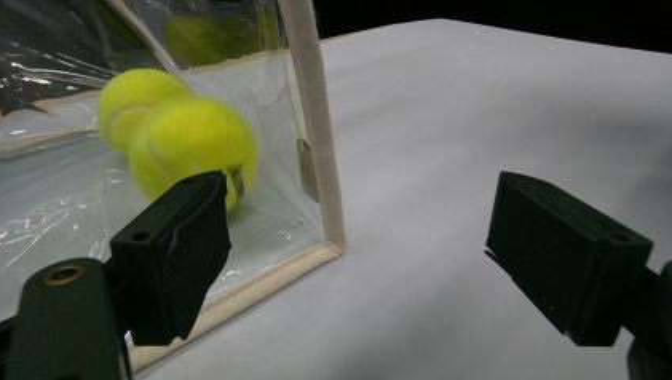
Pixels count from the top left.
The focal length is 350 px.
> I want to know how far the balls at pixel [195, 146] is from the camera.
18.5cm.
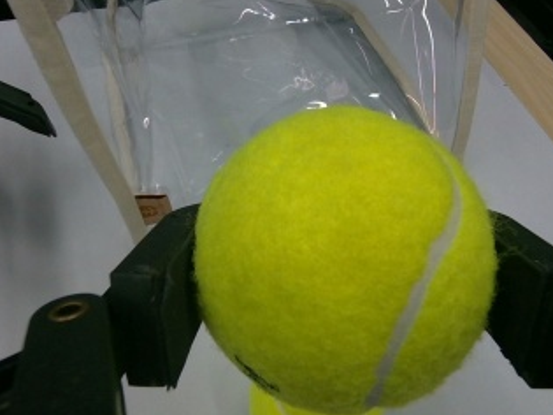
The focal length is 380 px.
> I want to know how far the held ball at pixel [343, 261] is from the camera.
4.8cm.
